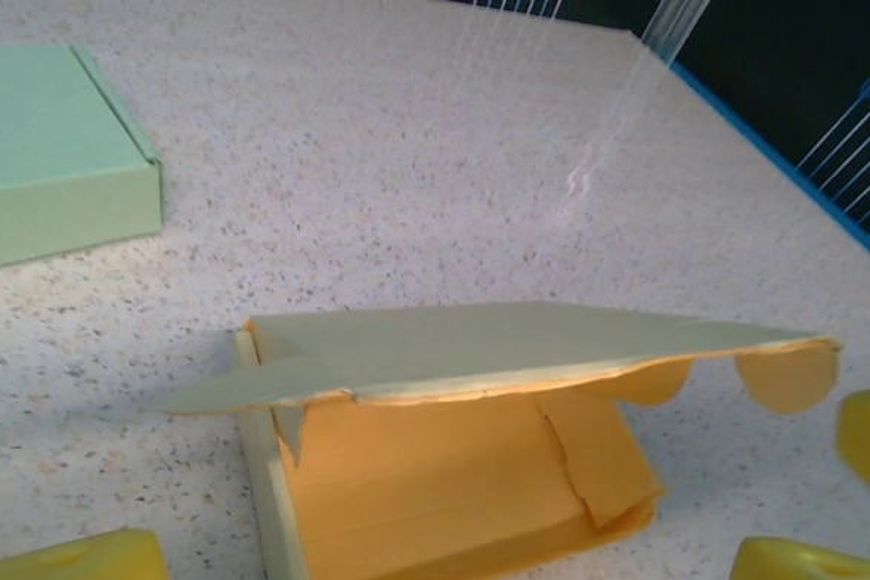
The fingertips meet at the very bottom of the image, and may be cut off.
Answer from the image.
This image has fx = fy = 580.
Need to align with the paper box @ (62,166): what's my horizontal and vertical correction? Use a full sentence. Answer: To line the gripper up with the paper box @ (62,166), it should move 16.4 cm to the left and 3.4 cm up.
Forward gap along the approach axis between gripper tips and the paper box @ (62,166)? Use a full sentence. Answer: Along the gripper's pointing direction, the paper box @ (62,166) lies ahead of the fingertips by 18.1 cm.
